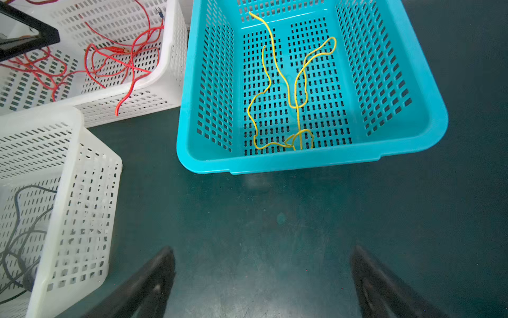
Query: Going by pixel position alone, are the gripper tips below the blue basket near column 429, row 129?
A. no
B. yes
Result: B. yes
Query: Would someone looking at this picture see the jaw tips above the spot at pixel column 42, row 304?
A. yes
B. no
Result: A. yes
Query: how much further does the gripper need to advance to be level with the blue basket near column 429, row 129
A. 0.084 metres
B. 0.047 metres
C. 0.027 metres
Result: A. 0.084 metres
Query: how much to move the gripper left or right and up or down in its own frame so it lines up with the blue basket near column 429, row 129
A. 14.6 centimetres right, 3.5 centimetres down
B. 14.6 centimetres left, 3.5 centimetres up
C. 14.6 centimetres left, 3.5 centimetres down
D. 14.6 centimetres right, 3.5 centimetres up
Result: D. 14.6 centimetres right, 3.5 centimetres up
